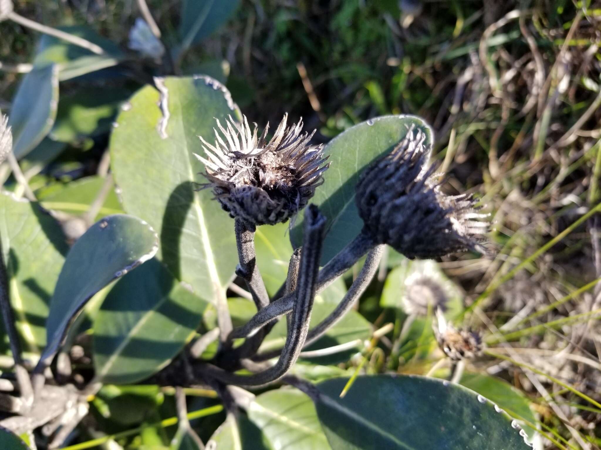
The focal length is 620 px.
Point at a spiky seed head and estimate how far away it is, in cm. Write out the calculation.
Position in the image: (262, 170)
Opposite edges: (196, 156), (322, 177)
Size in the image = √((322 - 196)² + (177 - 156)²) = 128 px
True size ≈ 3.7 cm
Depth = focal length × true size / size in the image = 620 × 3.7 / 128 = 17.9 cm
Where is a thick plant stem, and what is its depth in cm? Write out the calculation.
Position in the image: (297, 311)
Opposite edges: (255, 385), (324, 218)
Size in the image = √((324 - 255)² + (385 - 218)²) = 181 px
True size ≈ 4.8 cm
Depth = focal length × true size / size in the image = 620 × 4.8 / 181 = 16.4 cm
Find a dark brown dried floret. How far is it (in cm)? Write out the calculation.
Position in the image: (416, 206)
Opposite edges: (370, 165), (483, 252)
Size in the image = √((483 - 370)² + (252 - 165)²) = 143 px
True size ≈ 3.8 cm
Depth = focal length × true size / size in the image = 620 × 3.8 / 143 = 16.5 cm
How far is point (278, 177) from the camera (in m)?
0.177
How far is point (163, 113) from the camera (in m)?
0.259
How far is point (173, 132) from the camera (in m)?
0.260
